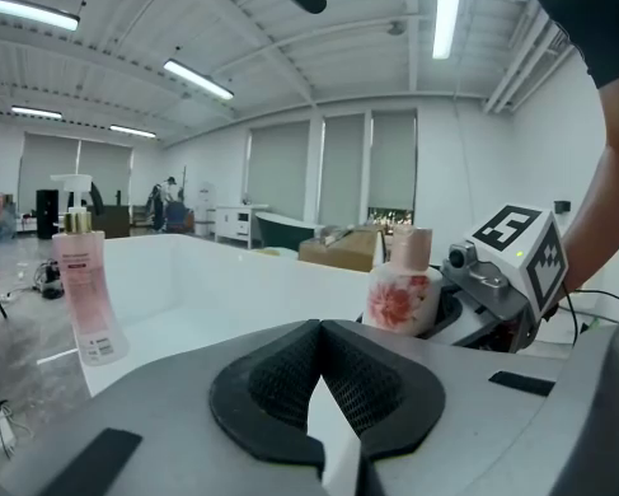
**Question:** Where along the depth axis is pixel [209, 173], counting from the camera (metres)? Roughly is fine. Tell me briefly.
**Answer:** 4.3 m from the camera.

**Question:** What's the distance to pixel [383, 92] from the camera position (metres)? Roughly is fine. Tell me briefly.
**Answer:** Estimated at 2.6 m.

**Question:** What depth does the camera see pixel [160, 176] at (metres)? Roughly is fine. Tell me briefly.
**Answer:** 4.7 m.

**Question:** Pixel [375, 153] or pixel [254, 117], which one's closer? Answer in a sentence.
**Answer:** Pixel [375, 153] is in front.

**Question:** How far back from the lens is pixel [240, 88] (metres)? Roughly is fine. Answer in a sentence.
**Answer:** It's about 3.0 m away.

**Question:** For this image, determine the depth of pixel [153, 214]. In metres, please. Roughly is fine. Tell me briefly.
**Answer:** Around 3.8 m.

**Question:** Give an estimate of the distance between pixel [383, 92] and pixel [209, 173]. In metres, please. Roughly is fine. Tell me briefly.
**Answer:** Roughly 4.3 m.

